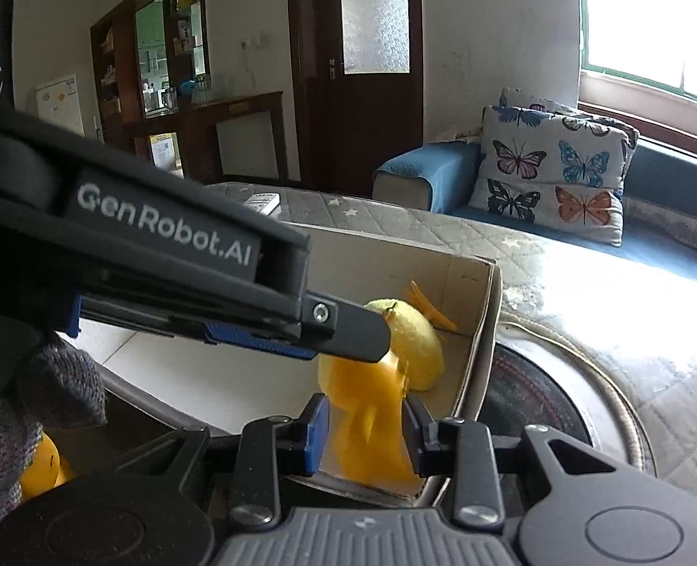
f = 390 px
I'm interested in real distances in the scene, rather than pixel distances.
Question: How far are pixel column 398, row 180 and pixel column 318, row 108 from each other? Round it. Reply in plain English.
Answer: Straight-line distance, pixel column 398, row 180 to pixel column 318, row 108: 1.4 m.

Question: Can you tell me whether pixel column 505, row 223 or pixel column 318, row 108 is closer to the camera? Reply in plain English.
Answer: Depth-wise, of pixel column 505, row 223 and pixel column 318, row 108, the nearer is pixel column 505, row 223.

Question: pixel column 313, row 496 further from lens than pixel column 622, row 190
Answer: No

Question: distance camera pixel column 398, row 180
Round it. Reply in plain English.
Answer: From where the picture was taken, pixel column 398, row 180 is about 1.2 m away.

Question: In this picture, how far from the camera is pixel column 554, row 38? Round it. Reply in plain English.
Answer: Pixel column 554, row 38 appears at a camera distance of 1.3 m.

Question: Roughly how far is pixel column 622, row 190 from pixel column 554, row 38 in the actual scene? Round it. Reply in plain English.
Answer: Between pixel column 622, row 190 and pixel column 554, row 38, the distance is 0.8 m.

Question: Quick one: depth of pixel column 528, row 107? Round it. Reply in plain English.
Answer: Seen from the camera, pixel column 528, row 107 lies at a depth of 1.4 m.

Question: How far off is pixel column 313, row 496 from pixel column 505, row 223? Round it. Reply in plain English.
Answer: Measured point to point, pixel column 505, row 223 and pixel column 313, row 496 are 1.3 m apart.

